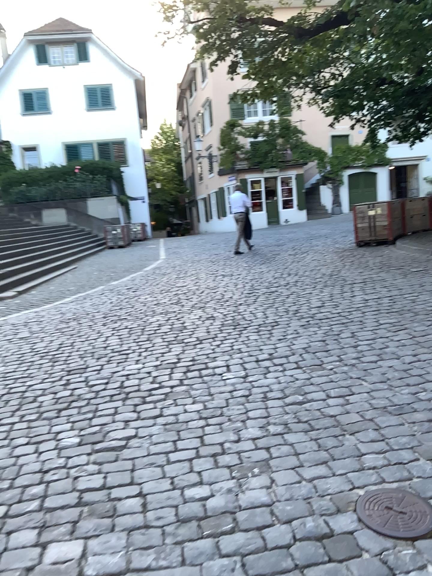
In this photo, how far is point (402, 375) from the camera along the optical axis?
131 inches

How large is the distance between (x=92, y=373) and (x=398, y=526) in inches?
109

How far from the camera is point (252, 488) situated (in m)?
2.19

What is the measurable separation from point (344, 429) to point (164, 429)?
3.43ft

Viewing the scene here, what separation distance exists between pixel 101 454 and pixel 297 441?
107 centimetres

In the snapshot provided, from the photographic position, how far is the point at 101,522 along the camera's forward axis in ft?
6.70

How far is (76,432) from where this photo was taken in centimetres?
292

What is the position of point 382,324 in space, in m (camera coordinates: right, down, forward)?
(1.60, 0.40, 4.57)

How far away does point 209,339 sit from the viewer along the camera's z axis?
469 cm

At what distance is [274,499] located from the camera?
6.85 feet

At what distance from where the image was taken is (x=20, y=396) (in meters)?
3.62

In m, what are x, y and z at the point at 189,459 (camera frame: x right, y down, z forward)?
(-0.14, 0.93, 2.50)

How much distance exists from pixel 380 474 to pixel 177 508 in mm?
934

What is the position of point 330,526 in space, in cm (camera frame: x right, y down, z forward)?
(46, 97, 189)

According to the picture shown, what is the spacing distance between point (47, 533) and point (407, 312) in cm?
395

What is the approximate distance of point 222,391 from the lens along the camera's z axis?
339 centimetres

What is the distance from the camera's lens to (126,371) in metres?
3.99
